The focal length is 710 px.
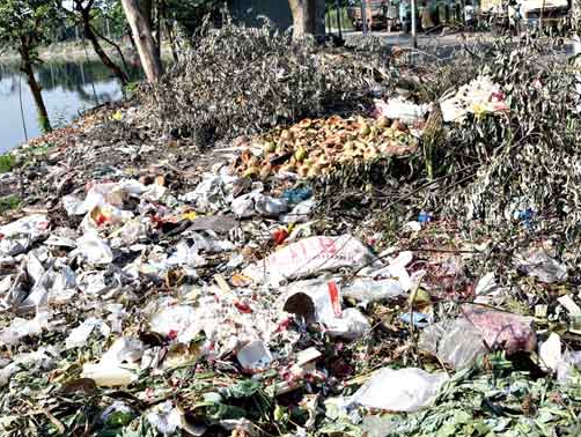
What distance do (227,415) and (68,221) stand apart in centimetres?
301

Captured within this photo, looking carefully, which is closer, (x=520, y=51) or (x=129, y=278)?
(x=520, y=51)

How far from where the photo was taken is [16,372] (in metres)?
2.98

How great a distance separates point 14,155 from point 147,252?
436 cm

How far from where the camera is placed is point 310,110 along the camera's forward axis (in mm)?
6437

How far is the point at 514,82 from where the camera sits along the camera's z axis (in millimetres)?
3100

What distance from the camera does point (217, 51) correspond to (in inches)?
273

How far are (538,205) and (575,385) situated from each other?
34.4 inches

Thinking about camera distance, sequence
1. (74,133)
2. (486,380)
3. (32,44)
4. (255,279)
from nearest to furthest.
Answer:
(486,380), (255,279), (74,133), (32,44)

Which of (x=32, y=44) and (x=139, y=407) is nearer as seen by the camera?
(x=139, y=407)

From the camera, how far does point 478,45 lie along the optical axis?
14.0ft

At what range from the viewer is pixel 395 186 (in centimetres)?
456

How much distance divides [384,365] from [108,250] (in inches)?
83.0

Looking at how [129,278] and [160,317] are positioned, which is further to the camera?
[129,278]

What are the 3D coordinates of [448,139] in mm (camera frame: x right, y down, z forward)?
(959, -482, 4341)

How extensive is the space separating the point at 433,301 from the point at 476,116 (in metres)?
0.92

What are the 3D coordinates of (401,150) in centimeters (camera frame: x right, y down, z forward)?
(77, -47, 498)

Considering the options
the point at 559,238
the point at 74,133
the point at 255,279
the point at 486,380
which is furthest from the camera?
the point at 74,133

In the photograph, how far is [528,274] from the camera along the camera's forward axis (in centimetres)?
325

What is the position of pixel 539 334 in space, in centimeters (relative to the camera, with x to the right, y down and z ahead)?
(96, 45, 277)

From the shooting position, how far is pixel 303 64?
265 inches

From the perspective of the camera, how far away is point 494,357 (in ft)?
8.52

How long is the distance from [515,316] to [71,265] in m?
2.66
